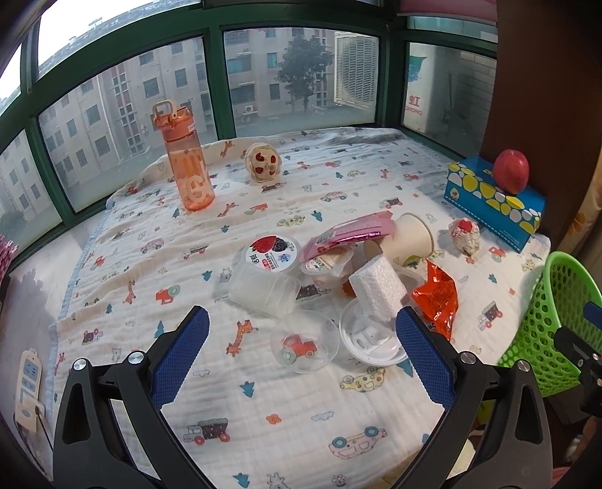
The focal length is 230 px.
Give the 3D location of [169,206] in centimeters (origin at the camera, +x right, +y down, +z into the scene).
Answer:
(-31.2, -8.5, 47.4)

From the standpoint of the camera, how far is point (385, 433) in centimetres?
16.0

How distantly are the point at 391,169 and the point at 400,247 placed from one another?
349mm

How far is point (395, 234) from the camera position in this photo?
29.1 cm

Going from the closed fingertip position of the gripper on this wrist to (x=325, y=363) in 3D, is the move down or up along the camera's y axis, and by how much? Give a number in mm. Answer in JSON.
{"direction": "down", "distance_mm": 97}

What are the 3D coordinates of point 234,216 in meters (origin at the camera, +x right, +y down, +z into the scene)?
(-0.128, -0.050, 0.418)

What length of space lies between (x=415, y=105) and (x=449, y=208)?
2.595ft

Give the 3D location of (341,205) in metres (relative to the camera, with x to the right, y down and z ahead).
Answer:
(0.074, -0.072, 0.438)

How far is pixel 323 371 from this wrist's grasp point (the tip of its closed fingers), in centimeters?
13.9

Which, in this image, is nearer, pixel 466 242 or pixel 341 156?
pixel 466 242

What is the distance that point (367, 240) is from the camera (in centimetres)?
27.4

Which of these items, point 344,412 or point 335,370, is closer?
point 344,412

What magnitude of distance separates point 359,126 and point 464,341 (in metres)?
0.84

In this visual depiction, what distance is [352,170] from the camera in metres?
0.55

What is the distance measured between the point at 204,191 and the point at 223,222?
0.295ft

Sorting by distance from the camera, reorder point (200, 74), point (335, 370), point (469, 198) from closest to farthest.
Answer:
point (335, 370)
point (469, 198)
point (200, 74)

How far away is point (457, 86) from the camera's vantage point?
30.26 inches

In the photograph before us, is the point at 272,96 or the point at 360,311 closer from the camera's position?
the point at 360,311

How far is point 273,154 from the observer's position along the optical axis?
1.606ft

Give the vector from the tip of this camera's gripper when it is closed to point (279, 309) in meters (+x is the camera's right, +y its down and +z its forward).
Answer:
(-0.029, 0.048, 0.149)

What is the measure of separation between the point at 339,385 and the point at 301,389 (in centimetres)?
4.0

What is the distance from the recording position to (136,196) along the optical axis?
0.52m

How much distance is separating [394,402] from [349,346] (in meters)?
0.08

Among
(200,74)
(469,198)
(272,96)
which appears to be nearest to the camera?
(469,198)

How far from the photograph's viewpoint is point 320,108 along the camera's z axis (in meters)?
0.71

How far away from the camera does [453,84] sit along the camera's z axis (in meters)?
0.76

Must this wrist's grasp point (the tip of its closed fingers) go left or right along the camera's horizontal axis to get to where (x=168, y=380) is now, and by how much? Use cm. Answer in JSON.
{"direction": "left", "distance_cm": 5.0}
